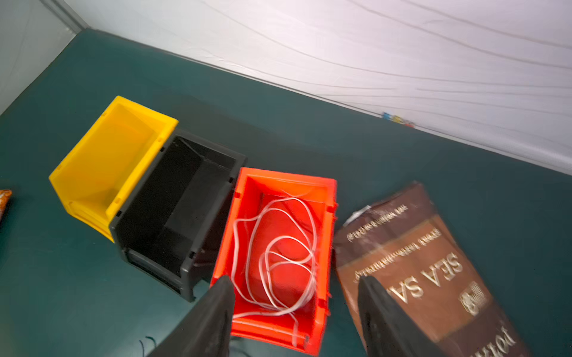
Q1. Estimate from the photo: is the black bin at <167, 225> within 5 inches of the gripper's fingertips in a straight line?
A1. no

Q2. In the camera image, which side of the brown sea-salt chip bag at <396, 244> is the hand on: right or left?
A2. left

Q3. Does the yellow bin at <94, 180> need to move down or up in the image so that it reaches the brown sea-salt chip bag at <396, 244>?
A3. down

Q4. Is the yellow bin at <94, 180> positioned on the right or on the left of the brown sea-salt chip bag at <396, 244>, as seen in the image?
A4. left

